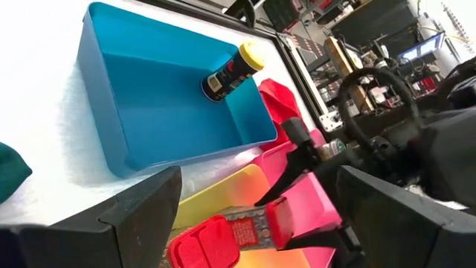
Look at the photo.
Q: What is the lateral distance, with direction, from the gripper tips to the yellow-lidded jar?
A: left 0.022 m
Q: What is the lateral distance, with direction, from the gripper tips to the blue tray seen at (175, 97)?
A: left 0.109 m
Q: How far ahead, along the approach direction, is the yellow-lidded jar from the gripper fingers?
A: 0.292 m
Q: camera view, up or down, to get the fingers pointed at the yellow-lidded jar
A: up
Q: What is the depth value of the blue tray?
A: 0.365 m
